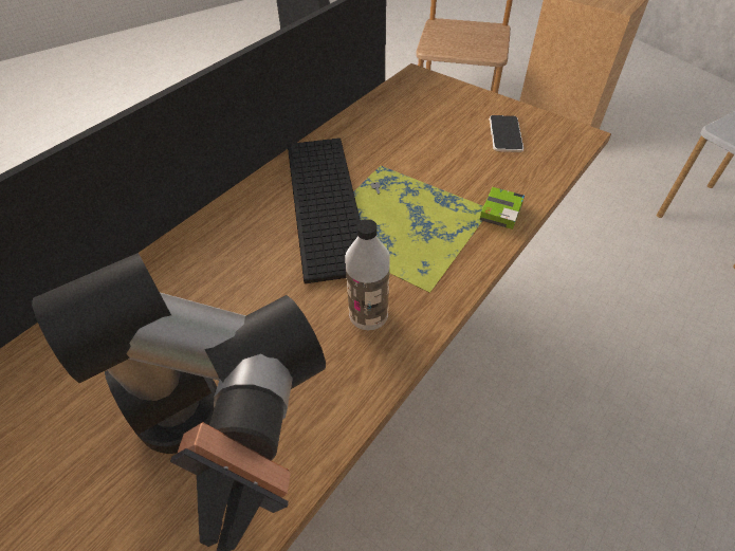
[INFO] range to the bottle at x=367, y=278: 78 cm
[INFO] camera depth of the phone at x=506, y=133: 124 cm
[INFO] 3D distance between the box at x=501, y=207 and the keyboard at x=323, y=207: 37 cm
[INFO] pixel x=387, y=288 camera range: 83 cm
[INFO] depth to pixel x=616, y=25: 219 cm
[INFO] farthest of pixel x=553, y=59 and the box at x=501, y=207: Pixel x=553, y=59
